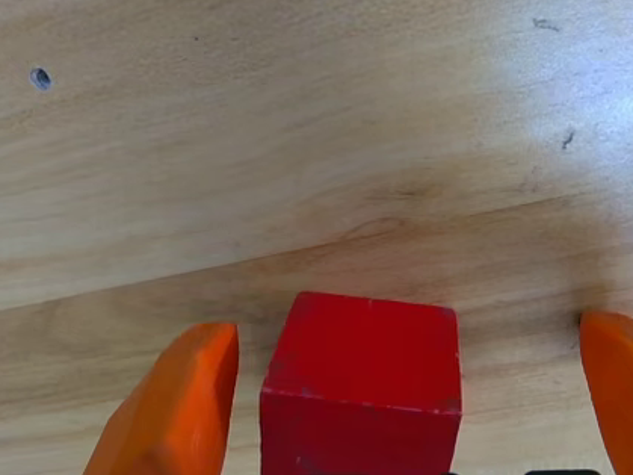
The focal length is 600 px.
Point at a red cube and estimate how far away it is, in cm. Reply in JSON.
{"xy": [363, 392], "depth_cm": 11.4}
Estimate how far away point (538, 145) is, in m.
0.126
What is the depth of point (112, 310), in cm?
15.9
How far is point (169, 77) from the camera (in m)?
0.126
